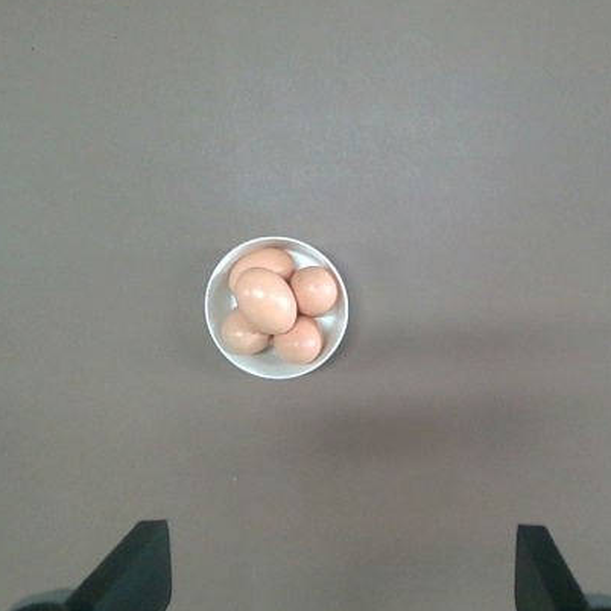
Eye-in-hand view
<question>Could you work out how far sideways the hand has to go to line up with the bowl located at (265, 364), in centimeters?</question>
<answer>left by 9.1 centimeters</answer>
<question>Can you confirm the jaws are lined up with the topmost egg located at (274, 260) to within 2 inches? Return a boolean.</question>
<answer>false</answer>
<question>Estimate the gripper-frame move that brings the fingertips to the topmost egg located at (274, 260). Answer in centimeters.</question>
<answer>left by 8.2 centimeters, then up by 7.4 centimeters, then forward by 34.4 centimeters</answer>
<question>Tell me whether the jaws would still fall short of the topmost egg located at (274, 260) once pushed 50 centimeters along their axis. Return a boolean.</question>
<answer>false</answer>
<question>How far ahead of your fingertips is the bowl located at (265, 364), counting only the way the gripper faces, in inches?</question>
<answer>13.4 inches</answer>
